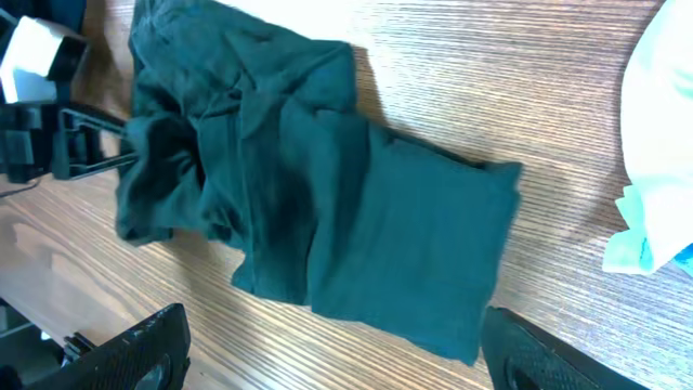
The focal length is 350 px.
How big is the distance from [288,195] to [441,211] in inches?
4.45

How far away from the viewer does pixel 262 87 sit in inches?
10.74

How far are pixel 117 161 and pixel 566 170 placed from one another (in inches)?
14.14

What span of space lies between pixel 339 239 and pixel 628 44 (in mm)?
206

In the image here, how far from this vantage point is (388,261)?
10.04 inches

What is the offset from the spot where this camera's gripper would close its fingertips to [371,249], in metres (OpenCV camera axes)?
(0.021, 0.006, 0.164)

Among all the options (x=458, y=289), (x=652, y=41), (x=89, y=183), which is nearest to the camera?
(x=652, y=41)

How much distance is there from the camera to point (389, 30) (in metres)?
0.243

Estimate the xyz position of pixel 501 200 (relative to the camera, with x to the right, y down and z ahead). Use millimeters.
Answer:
(99, 4, 218)

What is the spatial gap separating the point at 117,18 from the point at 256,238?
0.309 m

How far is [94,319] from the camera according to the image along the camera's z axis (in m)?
0.520

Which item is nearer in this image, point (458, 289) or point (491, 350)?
point (491, 350)

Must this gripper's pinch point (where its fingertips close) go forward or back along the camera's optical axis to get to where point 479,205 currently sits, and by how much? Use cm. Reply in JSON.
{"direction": "forward", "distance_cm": 12.9}

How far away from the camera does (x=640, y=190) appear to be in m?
0.184

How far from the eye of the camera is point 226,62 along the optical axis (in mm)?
290

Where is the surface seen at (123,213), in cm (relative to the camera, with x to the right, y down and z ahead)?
(-20.2, 1.9, 32.1)

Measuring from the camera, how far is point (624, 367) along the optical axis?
211 mm

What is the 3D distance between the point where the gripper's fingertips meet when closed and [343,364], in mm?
247

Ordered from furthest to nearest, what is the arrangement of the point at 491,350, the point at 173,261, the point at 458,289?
the point at 173,261 → the point at 458,289 → the point at 491,350

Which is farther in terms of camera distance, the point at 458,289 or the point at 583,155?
the point at 458,289

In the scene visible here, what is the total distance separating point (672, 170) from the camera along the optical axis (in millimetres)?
178

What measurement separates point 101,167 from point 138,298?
215mm

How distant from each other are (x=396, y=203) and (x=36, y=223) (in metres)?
0.616

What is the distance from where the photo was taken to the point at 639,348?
0.675 ft

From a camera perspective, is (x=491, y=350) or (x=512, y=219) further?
(x=512, y=219)

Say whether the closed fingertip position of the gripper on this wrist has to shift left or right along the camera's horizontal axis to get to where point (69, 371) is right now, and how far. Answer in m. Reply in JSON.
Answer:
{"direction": "left", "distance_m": 0.046}

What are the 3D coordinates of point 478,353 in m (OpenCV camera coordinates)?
(0.095, 0.113, 0.246)
